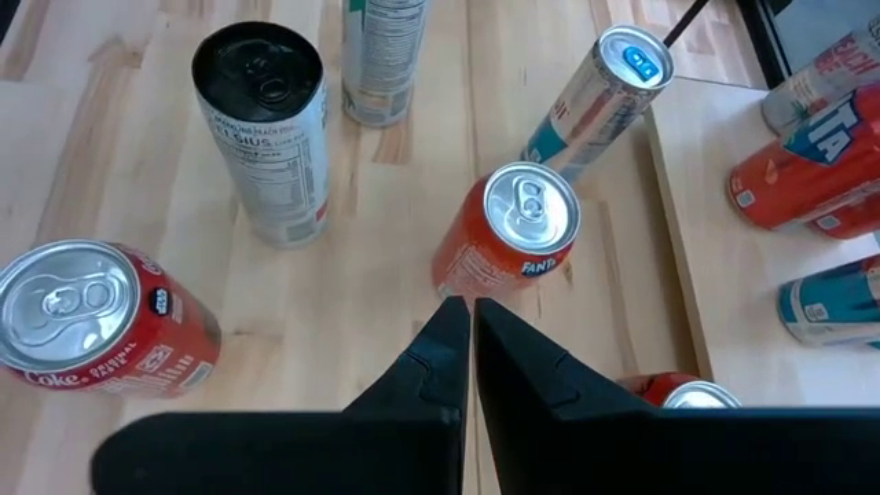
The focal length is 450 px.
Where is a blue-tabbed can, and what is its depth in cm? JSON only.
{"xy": [829, 308], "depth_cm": 29.8}
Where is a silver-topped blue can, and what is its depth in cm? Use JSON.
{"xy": [624, 73], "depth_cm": 27.1}
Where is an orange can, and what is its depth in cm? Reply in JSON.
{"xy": [512, 234], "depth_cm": 22.8}
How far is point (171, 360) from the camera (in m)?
0.217
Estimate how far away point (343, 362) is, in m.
0.304
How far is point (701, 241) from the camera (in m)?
0.346
